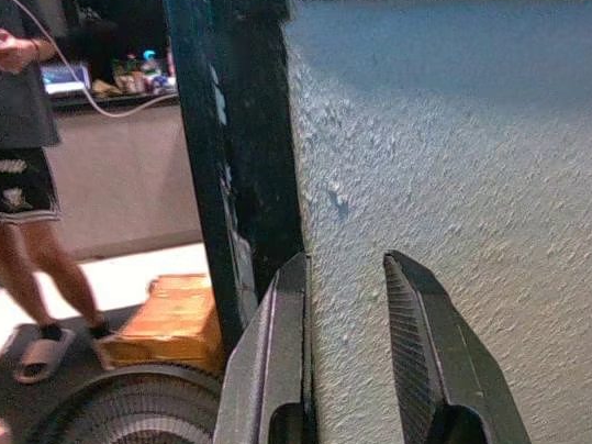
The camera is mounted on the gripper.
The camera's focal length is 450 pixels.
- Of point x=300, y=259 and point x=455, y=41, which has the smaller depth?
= point x=300, y=259
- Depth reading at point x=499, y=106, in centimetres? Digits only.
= 16.5
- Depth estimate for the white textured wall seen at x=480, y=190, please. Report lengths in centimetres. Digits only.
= 17.8
